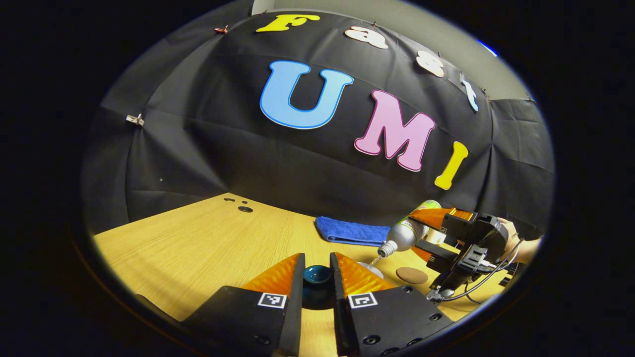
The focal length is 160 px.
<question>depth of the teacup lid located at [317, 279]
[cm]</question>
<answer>10.4 cm</answer>
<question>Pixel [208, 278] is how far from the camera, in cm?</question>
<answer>13.7 cm</answer>
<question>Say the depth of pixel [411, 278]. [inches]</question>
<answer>9.9 in</answer>
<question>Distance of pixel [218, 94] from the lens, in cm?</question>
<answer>45.2 cm</answer>
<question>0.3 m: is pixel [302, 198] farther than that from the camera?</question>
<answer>yes</answer>
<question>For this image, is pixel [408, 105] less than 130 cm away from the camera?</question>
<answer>yes</answer>
